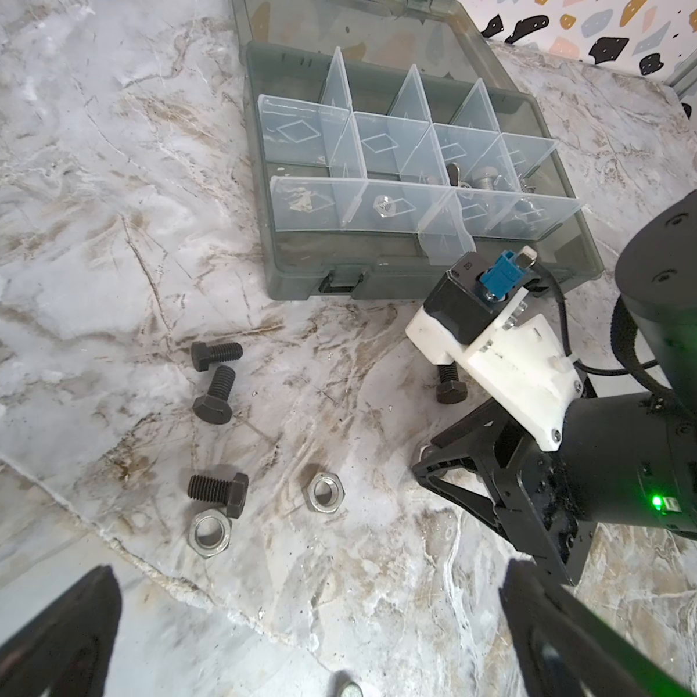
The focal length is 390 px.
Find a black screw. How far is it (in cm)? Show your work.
Pixel: (210, 489)
Edge pixels: (188, 486), (246, 497)
Size in pixels = sqrt((246 - 188)^2 + (497 - 486)^2) = 59 px
Actual size: about 3.5 cm
Depth = focal length * actual size / size in pixels = 390 * 3.5 / 59 = 23.1 cm
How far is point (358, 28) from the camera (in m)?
0.44
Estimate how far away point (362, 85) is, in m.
0.36
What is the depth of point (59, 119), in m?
0.29
